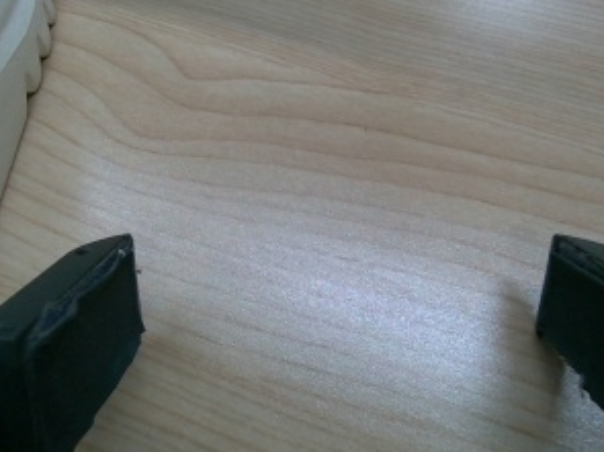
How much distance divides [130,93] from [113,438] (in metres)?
0.100

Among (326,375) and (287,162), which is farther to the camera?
(287,162)

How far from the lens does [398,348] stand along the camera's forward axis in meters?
0.104

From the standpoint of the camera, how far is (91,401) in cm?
6.9

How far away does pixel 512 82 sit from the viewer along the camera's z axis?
13.6cm

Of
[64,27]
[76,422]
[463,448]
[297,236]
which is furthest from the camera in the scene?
[64,27]

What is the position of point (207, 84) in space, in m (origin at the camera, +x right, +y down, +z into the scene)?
(-0.030, -0.045, 0.140)

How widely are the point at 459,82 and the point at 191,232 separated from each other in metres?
0.092

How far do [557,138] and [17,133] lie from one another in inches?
6.21

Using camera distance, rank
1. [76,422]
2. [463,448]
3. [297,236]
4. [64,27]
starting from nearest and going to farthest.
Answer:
1. [76,422]
2. [463,448]
3. [297,236]
4. [64,27]

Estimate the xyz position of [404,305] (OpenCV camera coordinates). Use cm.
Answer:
(2.5, 1.9, 10.8)

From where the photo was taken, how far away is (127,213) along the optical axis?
121 millimetres

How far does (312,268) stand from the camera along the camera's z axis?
113 mm

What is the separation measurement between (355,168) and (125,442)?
0.088 meters

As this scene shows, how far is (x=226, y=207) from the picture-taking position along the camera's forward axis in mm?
121

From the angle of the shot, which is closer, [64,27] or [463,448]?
[463,448]

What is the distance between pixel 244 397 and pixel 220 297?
25 millimetres

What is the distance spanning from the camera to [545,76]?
0.448ft

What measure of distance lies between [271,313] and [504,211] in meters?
0.067

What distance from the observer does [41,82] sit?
143 mm

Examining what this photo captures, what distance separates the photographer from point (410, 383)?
0.100 meters

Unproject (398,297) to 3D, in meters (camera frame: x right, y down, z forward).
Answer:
(0.023, 0.018, 0.109)

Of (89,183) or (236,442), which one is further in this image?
(89,183)
